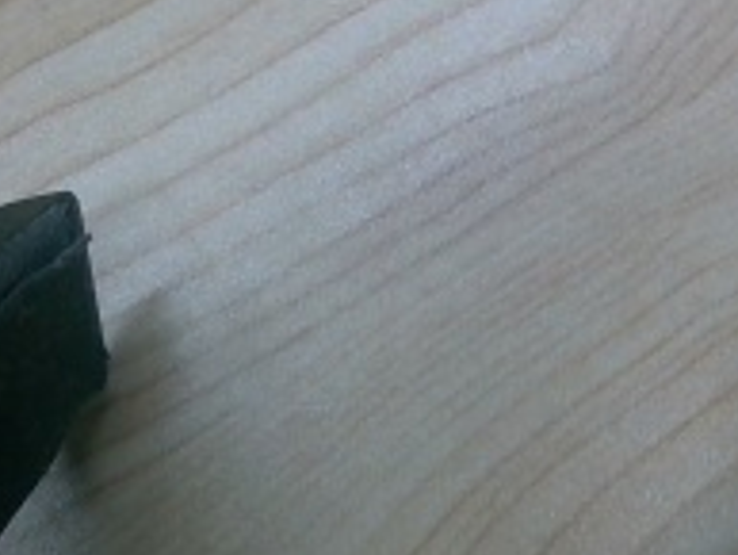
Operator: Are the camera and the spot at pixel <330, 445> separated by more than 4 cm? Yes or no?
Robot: Yes
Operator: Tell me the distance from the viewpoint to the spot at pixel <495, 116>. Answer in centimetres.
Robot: It's 10.9 cm away.
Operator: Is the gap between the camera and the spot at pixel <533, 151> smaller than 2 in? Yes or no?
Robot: No
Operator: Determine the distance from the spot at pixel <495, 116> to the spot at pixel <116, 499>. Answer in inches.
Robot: roughly 2.6 in
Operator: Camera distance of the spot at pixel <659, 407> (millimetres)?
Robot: Maybe 94 mm.
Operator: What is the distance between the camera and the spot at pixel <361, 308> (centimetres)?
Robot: Estimated at 10.2 cm.
